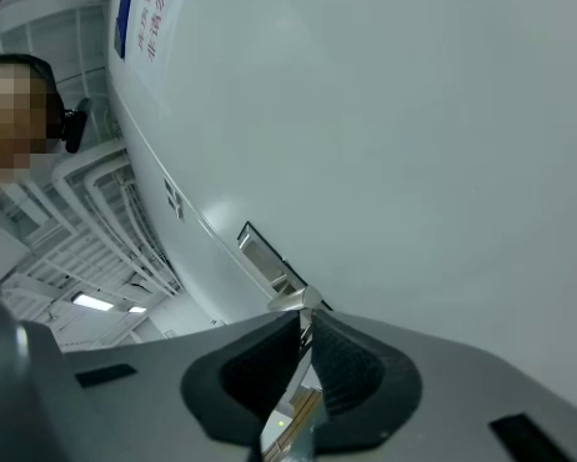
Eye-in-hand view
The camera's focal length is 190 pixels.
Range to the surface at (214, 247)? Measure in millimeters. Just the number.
611
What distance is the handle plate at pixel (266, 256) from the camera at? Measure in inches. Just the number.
13.0
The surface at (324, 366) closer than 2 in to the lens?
no
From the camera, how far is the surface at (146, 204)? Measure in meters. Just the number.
1.424
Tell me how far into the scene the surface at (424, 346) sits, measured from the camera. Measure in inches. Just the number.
2.3
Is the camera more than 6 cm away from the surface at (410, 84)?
yes
